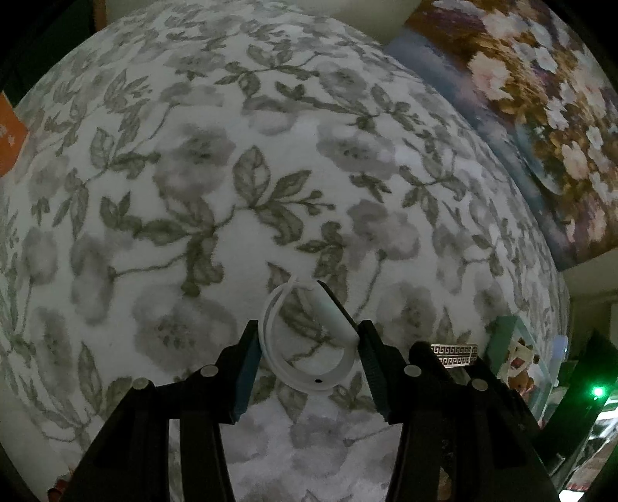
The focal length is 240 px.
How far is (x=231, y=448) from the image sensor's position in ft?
0.397

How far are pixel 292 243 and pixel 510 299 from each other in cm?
28.4

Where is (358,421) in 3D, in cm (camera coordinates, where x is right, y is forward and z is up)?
(3.8, 14.9, -11.9)

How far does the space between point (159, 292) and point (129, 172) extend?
3.77 inches

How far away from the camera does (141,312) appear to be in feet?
0.401

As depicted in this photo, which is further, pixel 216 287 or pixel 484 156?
pixel 484 156

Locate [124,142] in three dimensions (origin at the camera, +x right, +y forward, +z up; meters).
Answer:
(-0.150, 0.131, 0.100)

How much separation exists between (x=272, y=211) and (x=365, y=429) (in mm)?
179

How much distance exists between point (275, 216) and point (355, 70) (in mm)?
228

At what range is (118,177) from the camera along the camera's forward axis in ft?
0.418

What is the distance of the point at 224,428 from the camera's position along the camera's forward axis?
123 millimetres

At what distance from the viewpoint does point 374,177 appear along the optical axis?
0.185 metres

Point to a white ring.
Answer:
[304, 370]

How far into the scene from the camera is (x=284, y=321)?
14.8cm

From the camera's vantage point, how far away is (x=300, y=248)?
15.8cm

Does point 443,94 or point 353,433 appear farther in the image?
point 443,94

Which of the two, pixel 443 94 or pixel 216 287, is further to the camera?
pixel 443 94

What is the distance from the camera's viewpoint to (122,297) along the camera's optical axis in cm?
11.9
